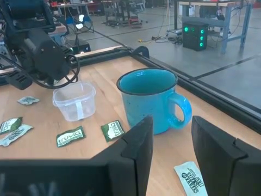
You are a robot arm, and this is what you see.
the mug at 148,101 lateral displacement from the gripper axis:
Left 2.4 cm
lens-to-mug at 148,101 distance:
29.5 cm
depth reading for the tub at 74,101:
35.8 cm
fingertip-to-tub at 74,101 lateral offset:
Left 17.8 cm
